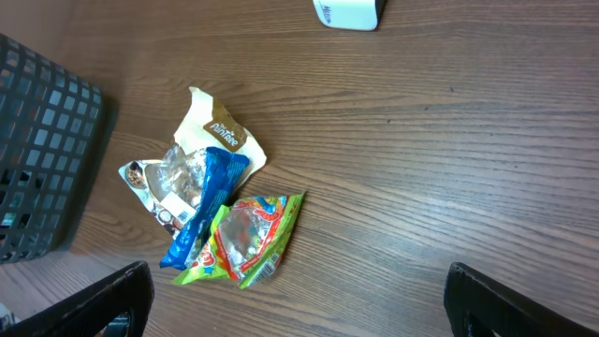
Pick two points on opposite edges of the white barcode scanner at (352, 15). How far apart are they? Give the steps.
Real size: about 8.8 cm
Opposite edges: (318, 15), (380, 15)
Size in pixels = 380 - 318 = 62 px
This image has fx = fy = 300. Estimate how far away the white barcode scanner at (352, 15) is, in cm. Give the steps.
Depth = focal length * real size / size in pixels = 300 * 8.8 / 62 = 42.6 cm
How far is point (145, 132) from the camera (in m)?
0.584
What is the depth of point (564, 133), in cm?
30.4
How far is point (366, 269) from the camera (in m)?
0.358
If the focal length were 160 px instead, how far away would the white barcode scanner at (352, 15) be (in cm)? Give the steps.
Depth = focal length * real size / size in pixels = 160 * 8.8 / 62 = 22.7 cm
